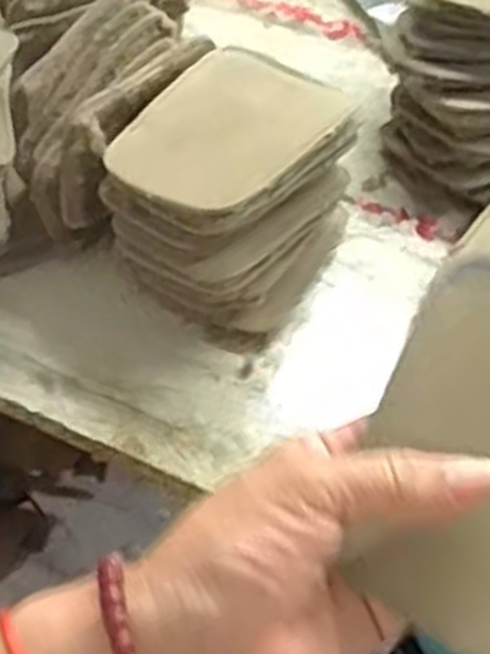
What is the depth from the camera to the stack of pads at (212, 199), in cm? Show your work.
Opposite edges: (314, 78), (167, 309)
Actual size across the line of sight: about 14.2 cm
Apparent size = sqrt((314 - 167)^2 + (309 - 78)^2) = 274 px
Focal length: about 990 px
Depth = focal length * actual size / apparent size = 990 * 14.2 / 274 = 51.3 cm
